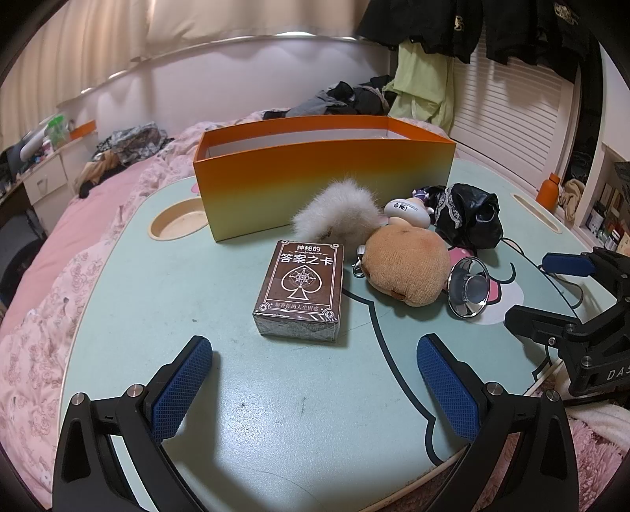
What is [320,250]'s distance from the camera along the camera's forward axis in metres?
0.13

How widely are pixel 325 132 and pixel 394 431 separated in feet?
0.95

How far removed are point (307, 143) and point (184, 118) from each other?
4.352 ft

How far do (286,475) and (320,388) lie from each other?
0.138ft

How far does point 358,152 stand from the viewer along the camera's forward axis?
0.16 meters

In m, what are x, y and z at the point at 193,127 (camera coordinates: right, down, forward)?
(-0.501, -0.585, 0.788)

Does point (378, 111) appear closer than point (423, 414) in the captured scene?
No

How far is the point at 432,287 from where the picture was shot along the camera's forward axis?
111 millimetres

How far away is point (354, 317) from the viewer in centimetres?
12.5

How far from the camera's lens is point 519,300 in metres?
0.13

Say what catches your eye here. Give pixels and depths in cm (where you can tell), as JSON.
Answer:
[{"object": "chrome cone", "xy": [470, 291], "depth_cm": 11.6}, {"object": "brown plush", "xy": [407, 268], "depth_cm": 11.4}, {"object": "table", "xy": [157, 315], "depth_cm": 12.4}, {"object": "pink cover", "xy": [47, 275]}, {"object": "white fur ball", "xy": [338, 210], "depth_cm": 13.3}, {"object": "black bag", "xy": [468, 220], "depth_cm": 14.2}]

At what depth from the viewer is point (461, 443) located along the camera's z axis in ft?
0.23

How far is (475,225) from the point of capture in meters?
0.14

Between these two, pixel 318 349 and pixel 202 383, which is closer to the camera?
pixel 202 383

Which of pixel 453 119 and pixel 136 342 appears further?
pixel 453 119

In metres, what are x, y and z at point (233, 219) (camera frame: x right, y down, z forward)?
(-0.058, -0.035, 0.166)

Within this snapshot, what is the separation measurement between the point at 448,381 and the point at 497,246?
0.540 ft

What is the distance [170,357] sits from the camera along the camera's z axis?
0.343 feet
